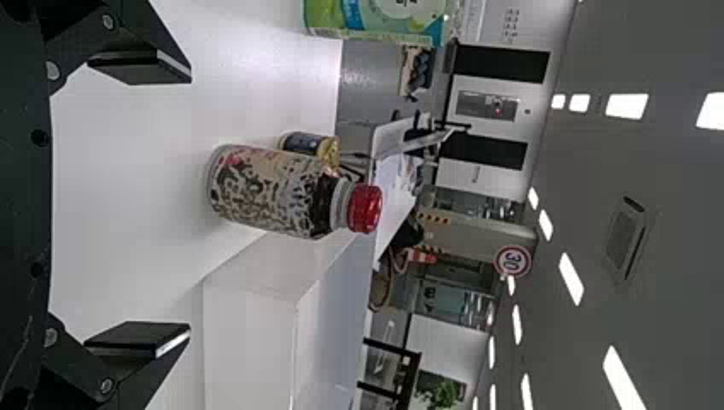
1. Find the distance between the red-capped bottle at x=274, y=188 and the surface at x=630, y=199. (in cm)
475.6cm
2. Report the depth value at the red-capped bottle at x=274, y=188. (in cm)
26.8cm
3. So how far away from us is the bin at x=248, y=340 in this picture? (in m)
0.306m
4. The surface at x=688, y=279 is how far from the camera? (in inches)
111.3in
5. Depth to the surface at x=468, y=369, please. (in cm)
972.5cm
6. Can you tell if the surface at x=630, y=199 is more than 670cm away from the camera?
no
